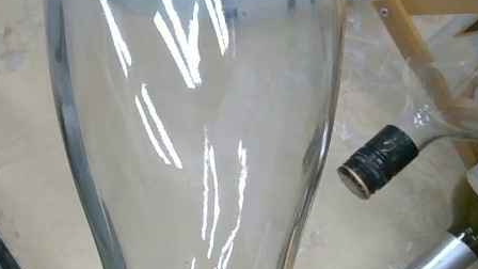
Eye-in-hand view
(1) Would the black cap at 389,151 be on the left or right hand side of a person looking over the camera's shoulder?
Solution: right
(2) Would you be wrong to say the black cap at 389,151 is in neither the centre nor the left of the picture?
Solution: no
